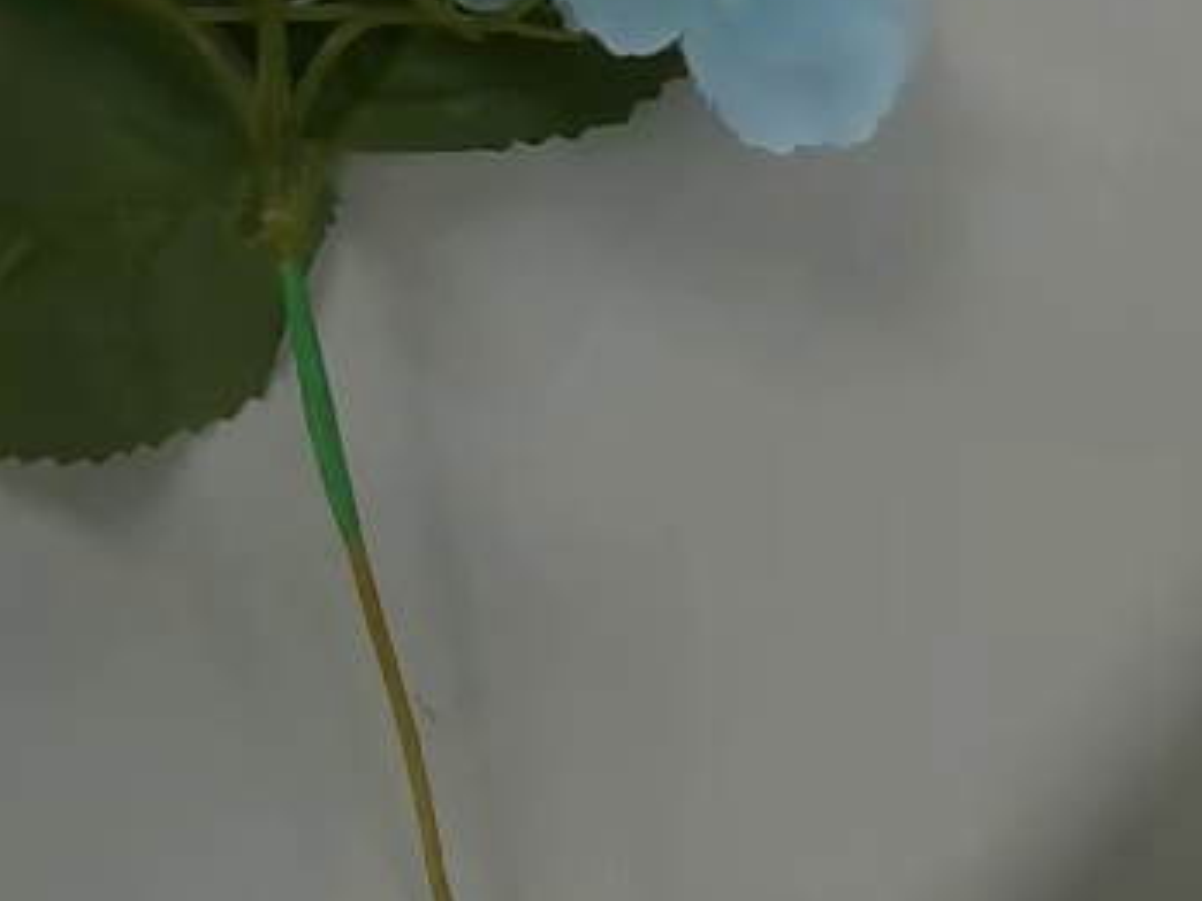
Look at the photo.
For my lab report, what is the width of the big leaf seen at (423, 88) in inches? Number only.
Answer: 0.7
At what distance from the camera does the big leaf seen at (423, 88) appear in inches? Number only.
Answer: 8.3
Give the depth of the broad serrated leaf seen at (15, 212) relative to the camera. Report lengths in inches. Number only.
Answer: 8.8
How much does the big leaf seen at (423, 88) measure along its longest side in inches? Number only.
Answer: 2.1
